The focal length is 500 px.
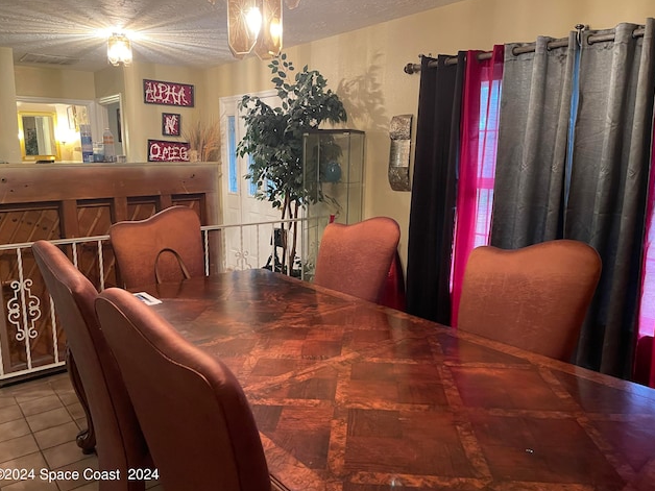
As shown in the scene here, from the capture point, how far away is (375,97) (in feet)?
12.2

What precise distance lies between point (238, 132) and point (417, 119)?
2.73 meters

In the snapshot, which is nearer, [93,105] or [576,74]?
[576,74]

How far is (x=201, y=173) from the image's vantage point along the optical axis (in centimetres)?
417

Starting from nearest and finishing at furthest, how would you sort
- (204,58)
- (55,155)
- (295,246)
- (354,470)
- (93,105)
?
(354,470)
(295,246)
(204,58)
(93,105)
(55,155)

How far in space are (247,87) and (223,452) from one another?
4897 mm

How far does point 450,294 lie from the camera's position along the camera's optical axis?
321cm

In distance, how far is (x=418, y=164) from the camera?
3.25 m

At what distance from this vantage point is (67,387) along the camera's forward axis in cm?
288

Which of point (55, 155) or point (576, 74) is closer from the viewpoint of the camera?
point (576, 74)

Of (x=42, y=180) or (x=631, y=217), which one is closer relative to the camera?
(x=631, y=217)

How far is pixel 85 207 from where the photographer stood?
3716 millimetres

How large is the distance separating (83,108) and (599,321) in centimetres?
652

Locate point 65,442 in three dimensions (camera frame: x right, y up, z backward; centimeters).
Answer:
(-121, -91, -231)

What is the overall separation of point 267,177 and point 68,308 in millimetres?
2888

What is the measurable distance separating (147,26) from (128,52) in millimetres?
249

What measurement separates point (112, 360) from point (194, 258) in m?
1.46

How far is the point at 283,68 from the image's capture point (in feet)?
15.1

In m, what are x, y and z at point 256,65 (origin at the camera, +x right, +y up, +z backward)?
(-0.71, 1.81, -5.04)

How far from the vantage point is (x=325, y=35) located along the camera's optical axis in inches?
160

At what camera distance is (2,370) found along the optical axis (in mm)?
2873

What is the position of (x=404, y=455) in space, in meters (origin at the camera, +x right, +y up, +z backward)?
(0.16, -0.43, -1.02)

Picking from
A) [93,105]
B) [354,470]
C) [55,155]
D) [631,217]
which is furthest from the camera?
[55,155]
